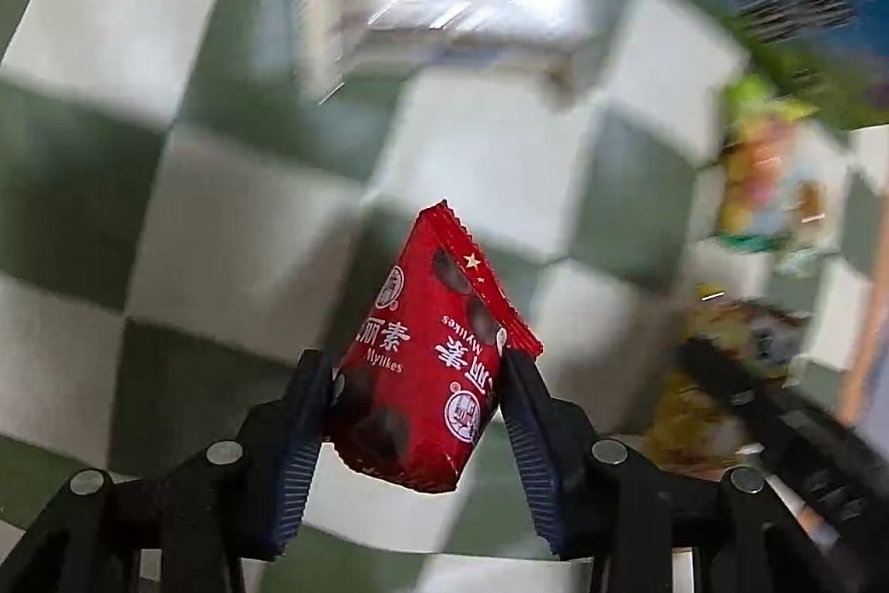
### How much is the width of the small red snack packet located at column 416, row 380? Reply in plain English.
The small red snack packet located at column 416, row 380: about 0.034 m.

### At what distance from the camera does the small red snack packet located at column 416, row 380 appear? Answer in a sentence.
The depth is 0.099 m.

